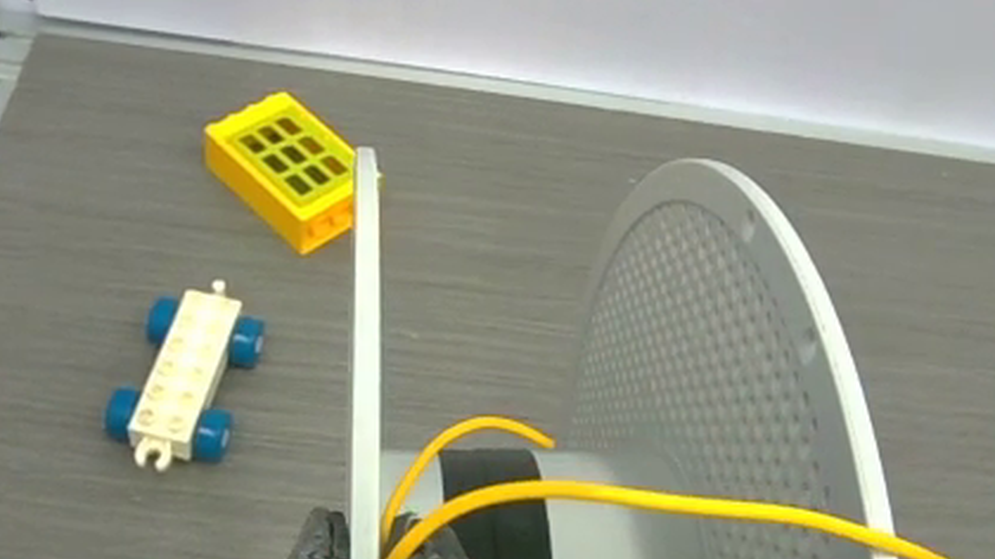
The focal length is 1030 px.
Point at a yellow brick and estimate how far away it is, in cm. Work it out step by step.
Position in the image: (275, 155)
Edge pixels: (249, 207), (326, 124)
Apparent size = √((326 − 249)² + (207 − 124)²) = 113 px
Real size ≈ 7.4 cm
Distance from the camera = focal length × real size / apparent size = 1030 × 7.4 / 113 = 67.5 cm
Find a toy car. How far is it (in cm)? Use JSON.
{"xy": [164, 420], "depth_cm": 52.4}
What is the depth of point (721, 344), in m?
0.17
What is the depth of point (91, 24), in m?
0.74
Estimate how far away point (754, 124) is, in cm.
74.6
